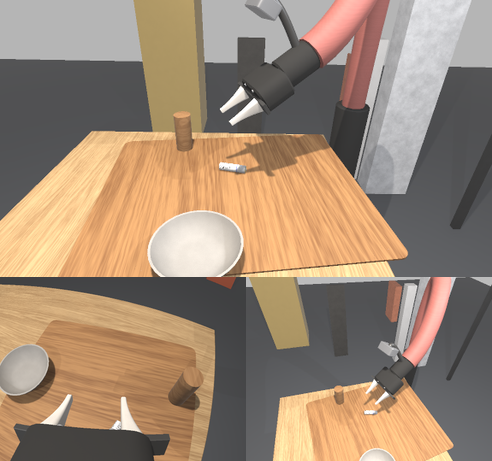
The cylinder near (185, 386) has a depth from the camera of 0.2 meters.
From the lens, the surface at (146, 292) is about 2.0 meters away.
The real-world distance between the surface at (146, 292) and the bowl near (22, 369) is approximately 2.1 meters.
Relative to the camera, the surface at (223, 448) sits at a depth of 1.1 meters.
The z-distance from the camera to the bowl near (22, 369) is 0.3 meters.
